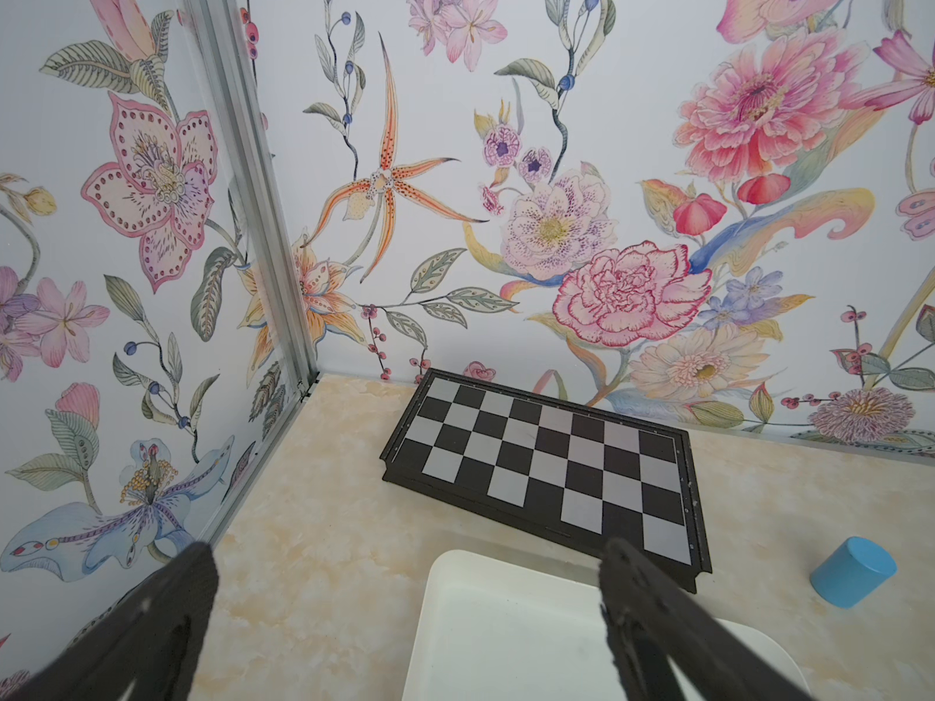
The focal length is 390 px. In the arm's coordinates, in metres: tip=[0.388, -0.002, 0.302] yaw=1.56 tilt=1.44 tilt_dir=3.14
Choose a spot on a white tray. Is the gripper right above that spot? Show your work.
White tray: at (510, 638)
Spot straight below the gripper: below the image
Gap right in the image ≈ 0.073 m
Gap up in the image ≈ 0.090 m
Image right, in the arm's axes = (cos(yaw), sin(yaw)) = (cos(1.56), sin(1.56)) = (0.011, 1.000)
Image up, in the arm's axes = (-sin(yaw), cos(yaw)) = (-1.000, 0.011)
Move = gap right × image right + gap up × image up = 0.073 × (0.011, 1.000) + 0.090 × (-1.000, 0.011) = (-0.089, 0.074) m
New position = tip + move = (0.388, -0.002) + (-0.089, 0.074) = (0.299, 0.072) m
Distance to move = √((-0.089)² + 0.074²) = 0.116 m
Lined up (within 0.02 m)? 0.116 ≥ 0.02, so no
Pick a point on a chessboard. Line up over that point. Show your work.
Chessboard: at (576, 473)
Spot straight below the gripper: below the image
Gap right in the image ≈ 0.164 m
Gap up in the image ≈ 0.217 m
Image right, in the arm's axes = (cos(yaw), sin(yaw)) = (cos(1.56), sin(1.56)) = (0.011, 1.000)
Image up, in the arm's axes = (-sin(yaw), cos(yaw)) = (-1.000, 0.011)
Move = gap right × image right + gap up × image up = 0.164 × (0.011, 1.000) + 0.217 × (-1.000, 0.011) = (-0.215, 0.166) m
New position = tip + move = (0.388, -0.002) + (-0.215, 0.166) = (0.173, 0.164) m
Distance to move = √((-0.215)² + 0.166²) = 0.272 m
Already lined up (within 0.02 m)? 0.272 ≥ 0.02, so no
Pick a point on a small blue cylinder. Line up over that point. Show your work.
Small blue cylinder: at (856, 568)
Spot straight below the gripper: below the image
Gap right in the image ≈ 0.352 m
Gap up in the image ≈ 0.116 m
Image right, in the arm's axes = (cos(yaw), sin(yaw)) = (cos(1.56), sin(1.56)) = (0.011, 1.000)
Image up, in the arm's axes = (-sin(yaw), cos(yaw)) = (-1.000, 0.011)
Move = gap right × image right + gap up × image up = 0.352 × (0.011, 1.000) + 0.116 × (-1.000, 0.011) = (-0.112, 0.353) m
New position = tip + move = (0.388, -0.002) + (-0.112, 0.353) = (0.276, 0.351) m
Distance to move = √((-0.112)² + 0.353²) = 0.370 m
Already lined up (within 0.02 m)? 0.370 ≥ 0.02, so no
